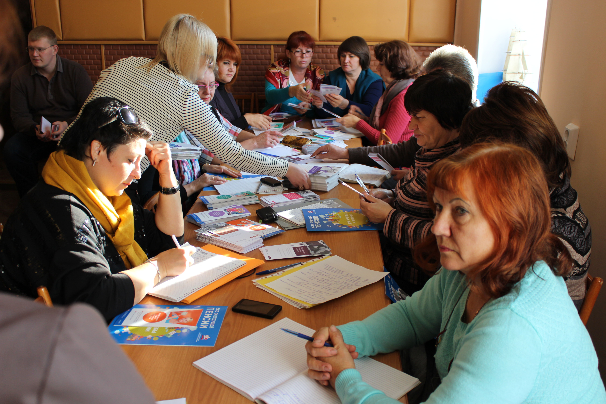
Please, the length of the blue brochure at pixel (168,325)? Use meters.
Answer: 0.23
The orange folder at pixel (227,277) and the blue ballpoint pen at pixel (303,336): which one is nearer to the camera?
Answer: blue ballpoint pen
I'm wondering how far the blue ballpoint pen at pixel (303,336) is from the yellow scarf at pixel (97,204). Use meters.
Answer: 0.55
